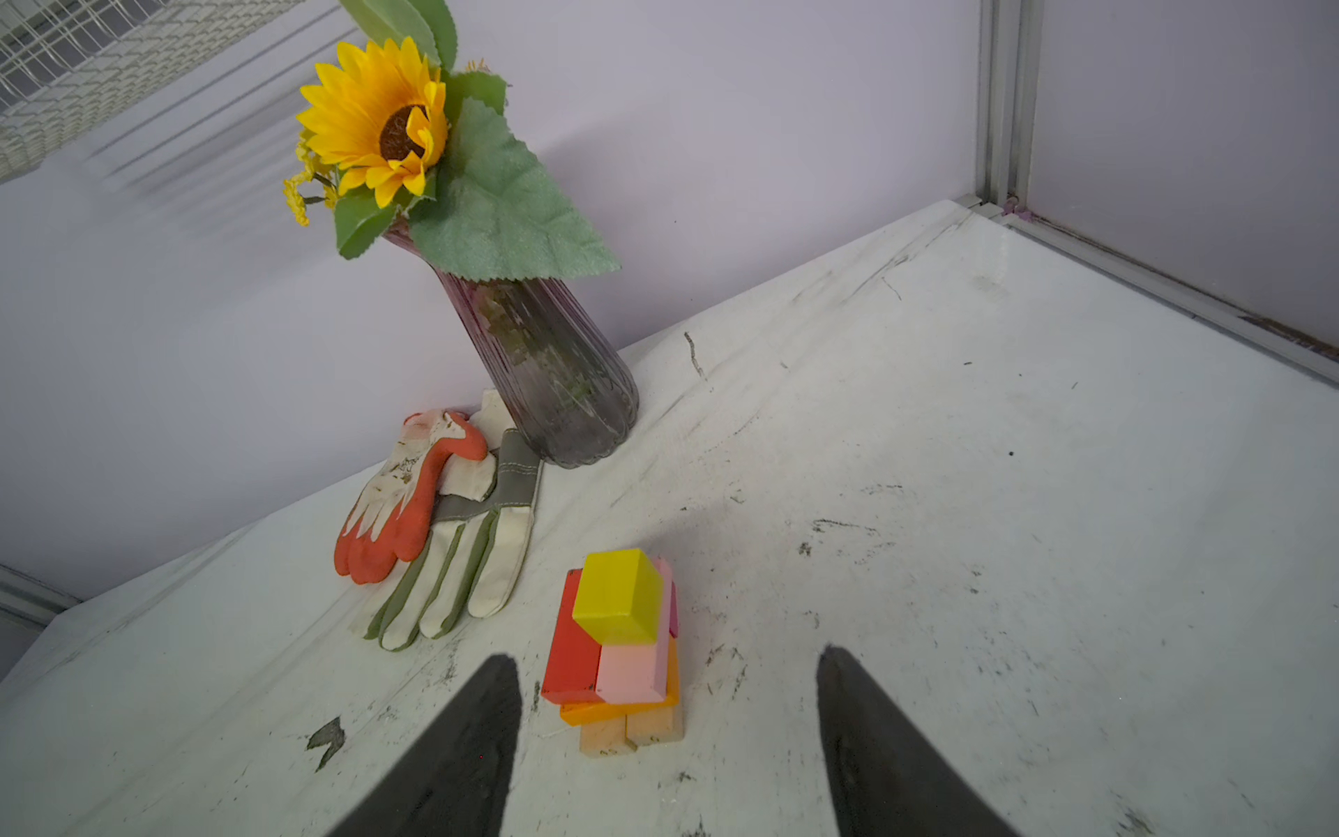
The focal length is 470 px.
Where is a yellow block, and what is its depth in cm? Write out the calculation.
Position in the image: (616, 612)
Endpoints: (579, 587), (660, 607)
Apparent span = √((660 - 579)² + (607 - 587)²) = 83 px
True span ≈ 3.9 cm
Distance from the camera = focal length · true span / apparent span = 470 · 3.9 / 83 = 22.1 cm
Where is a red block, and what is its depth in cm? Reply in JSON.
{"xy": [574, 655], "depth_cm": 22.9}
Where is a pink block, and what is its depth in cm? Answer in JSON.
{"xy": [634, 667], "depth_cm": 21.4}
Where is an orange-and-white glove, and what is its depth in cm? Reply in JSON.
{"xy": [388, 521], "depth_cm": 39.9}
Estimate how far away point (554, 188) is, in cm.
21.3
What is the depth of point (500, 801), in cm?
8.5
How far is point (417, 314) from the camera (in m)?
0.464
